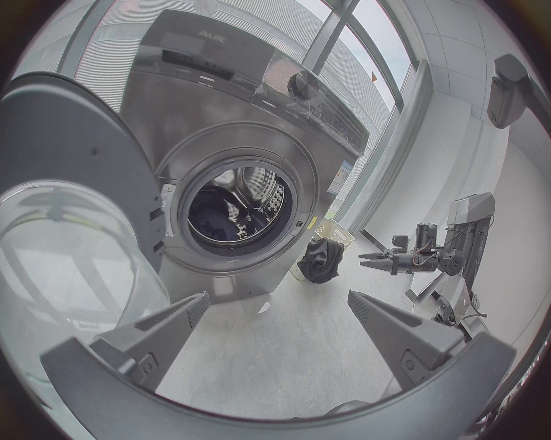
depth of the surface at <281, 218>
496 millimetres.
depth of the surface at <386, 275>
1505 millimetres.
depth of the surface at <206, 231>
491 millimetres.
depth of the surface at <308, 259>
767 millimetres.
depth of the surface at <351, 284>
1109 millimetres.
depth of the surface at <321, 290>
929 millimetres.
